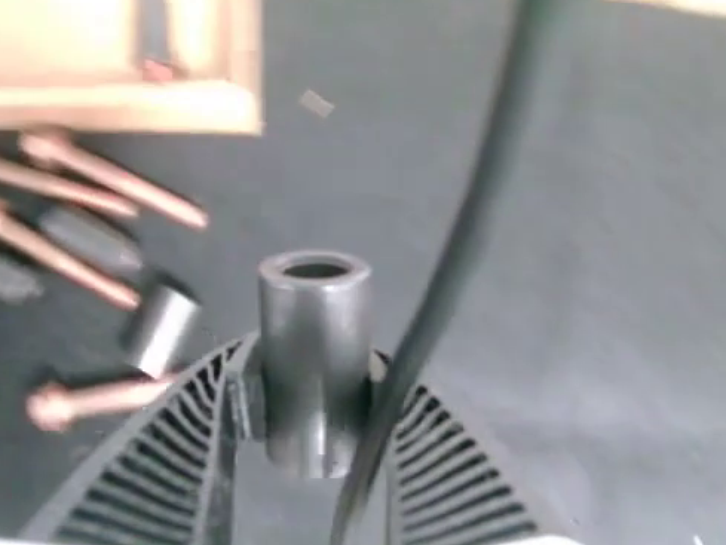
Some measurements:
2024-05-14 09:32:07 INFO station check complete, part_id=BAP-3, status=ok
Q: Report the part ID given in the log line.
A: The part ID is BAP-3.
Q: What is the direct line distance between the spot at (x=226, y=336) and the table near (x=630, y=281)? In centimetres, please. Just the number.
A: 17.4
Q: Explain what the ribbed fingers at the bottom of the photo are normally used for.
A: They are normally used to grasp and hold objects.
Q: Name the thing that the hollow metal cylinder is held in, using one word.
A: Gripper
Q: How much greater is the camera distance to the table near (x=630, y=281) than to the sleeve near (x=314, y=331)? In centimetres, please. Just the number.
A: 18.4
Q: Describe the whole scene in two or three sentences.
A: A gripper with two ribbed fingers holds a hollow grey metal cylinder upright above a dark grey surface. Several copper-coloured rods or bolts and other grey cylinders lie on the left, below part of a light wooden tray or box. A dark cable runs across the view from the top to the bottom.
